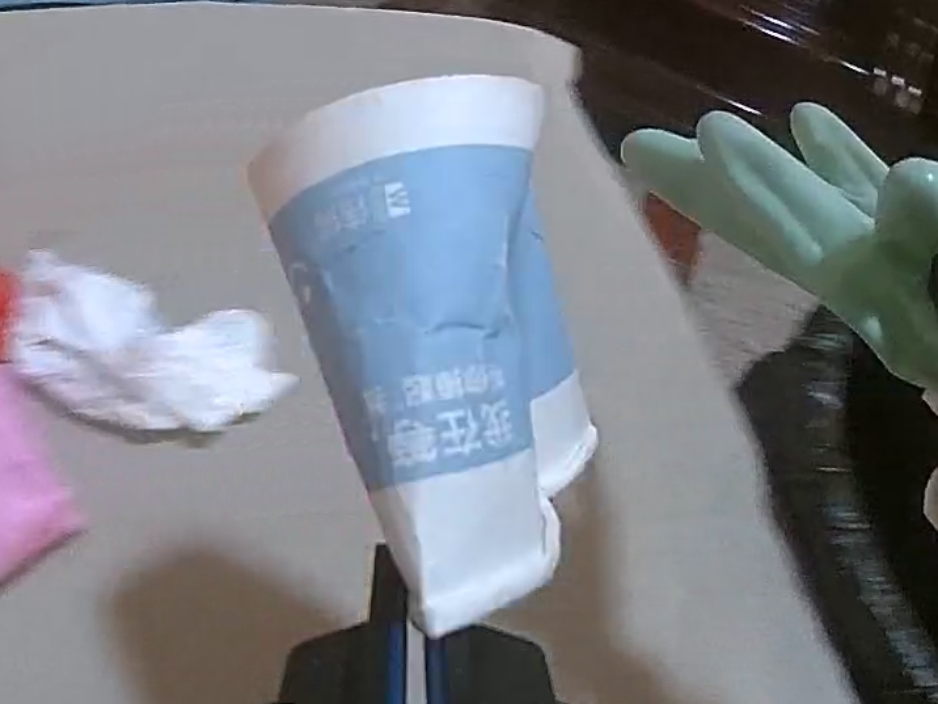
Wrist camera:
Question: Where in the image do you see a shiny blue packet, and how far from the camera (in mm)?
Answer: no shiny blue packet in this image

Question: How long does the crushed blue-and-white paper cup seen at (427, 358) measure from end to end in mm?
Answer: 69 mm

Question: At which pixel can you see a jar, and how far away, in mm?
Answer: not found

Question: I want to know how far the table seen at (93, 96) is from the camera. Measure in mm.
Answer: 448 mm

